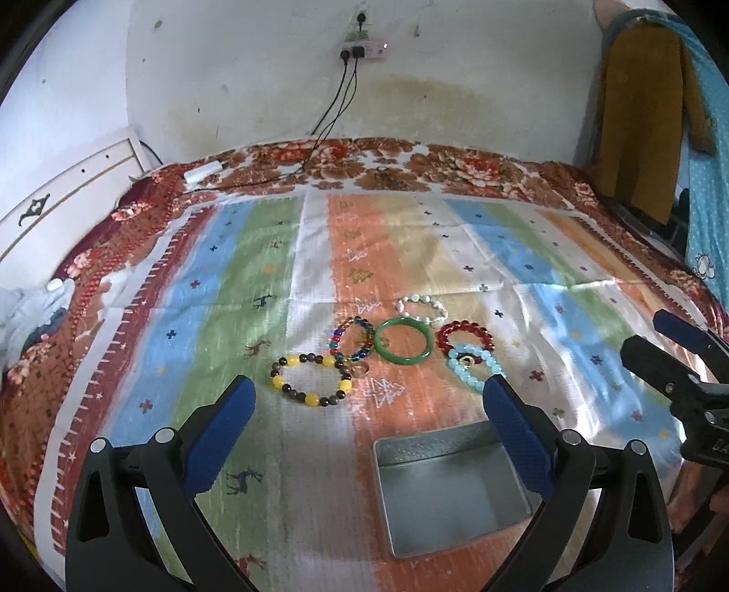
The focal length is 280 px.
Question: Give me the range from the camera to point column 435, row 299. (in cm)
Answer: Approx. 39.4 cm

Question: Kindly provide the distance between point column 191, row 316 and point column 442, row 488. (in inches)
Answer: Approx. 14.7 in

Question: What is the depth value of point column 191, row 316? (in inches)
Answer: Approx. 13.3 in

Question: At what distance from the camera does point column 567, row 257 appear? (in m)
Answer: Approx. 0.539 m

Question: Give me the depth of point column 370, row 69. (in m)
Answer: Approx. 0.746 m

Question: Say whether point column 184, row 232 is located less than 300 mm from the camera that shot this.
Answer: No

